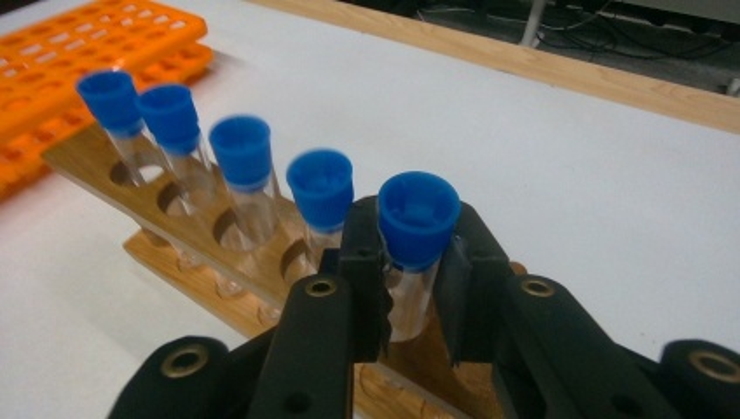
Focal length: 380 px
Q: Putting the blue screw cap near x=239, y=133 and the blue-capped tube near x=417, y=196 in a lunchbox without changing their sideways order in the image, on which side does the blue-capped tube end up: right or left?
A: Right.
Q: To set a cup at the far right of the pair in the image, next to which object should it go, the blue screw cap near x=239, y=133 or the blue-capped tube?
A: The blue-capped tube.
